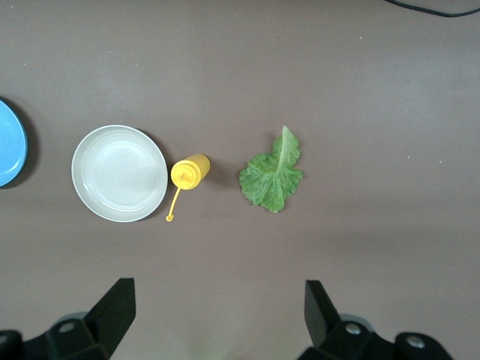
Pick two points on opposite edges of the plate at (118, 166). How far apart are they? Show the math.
Real span ≈ 19.7 cm
Opposite edges: (119, 125), (119, 221)
Span in pixels = 221 - 125 = 96 px
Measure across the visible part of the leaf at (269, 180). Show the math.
Real span ≈ 13.9 cm
Opposite edges: (250, 200), (299, 150)
Span in pixels = √((299 - 250)² + (200 - 150)²) = 70 px
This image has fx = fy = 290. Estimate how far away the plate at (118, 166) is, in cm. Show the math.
Depth = focal length × real span / span in pixels = 290 × 19.7 / 96 = 59.5 cm
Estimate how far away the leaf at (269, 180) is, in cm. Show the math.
Depth = focal length × real span / span in pixels = 290 × 13.9 / 70 = 57.6 cm
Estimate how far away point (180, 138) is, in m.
0.589
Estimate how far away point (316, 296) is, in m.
0.129
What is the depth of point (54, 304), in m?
0.668
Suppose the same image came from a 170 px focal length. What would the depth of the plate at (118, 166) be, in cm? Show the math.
Depth = focal length × real span / span in pixels = 170 × 19.7 / 96 = 34.9 cm
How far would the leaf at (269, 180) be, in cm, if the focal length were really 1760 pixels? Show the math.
Depth = focal length × real span / span in pixels = 1760 × 13.9 / 70 = 349.5 cm
